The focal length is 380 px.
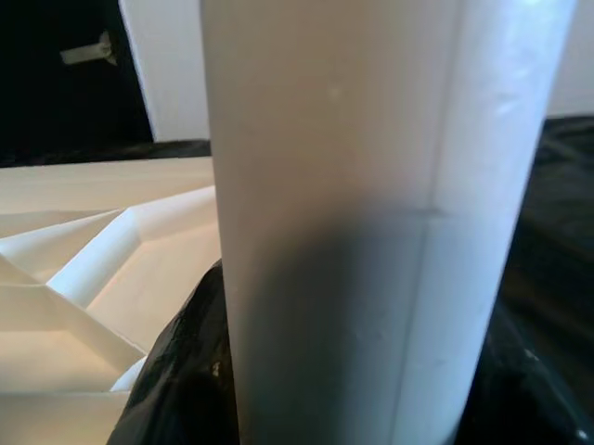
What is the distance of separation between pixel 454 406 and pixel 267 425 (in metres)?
0.029

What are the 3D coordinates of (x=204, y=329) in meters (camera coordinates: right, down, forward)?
(-0.016, 0.019, 0.063)

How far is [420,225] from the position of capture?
0.055 m

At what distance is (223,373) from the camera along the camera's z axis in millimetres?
60

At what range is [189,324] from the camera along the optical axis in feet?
0.213

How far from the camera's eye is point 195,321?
0.065 metres

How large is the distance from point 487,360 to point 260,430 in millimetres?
38

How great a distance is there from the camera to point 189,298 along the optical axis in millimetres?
73

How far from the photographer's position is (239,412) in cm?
6.3

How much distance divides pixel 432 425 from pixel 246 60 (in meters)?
0.059

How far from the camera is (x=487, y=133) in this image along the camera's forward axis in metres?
0.051

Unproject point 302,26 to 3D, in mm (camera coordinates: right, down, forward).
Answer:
(1, -23, 46)

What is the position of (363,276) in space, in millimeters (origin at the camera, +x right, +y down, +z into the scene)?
(10, 9, 57)

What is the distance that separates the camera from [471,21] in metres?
0.045

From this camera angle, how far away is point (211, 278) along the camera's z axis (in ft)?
0.240
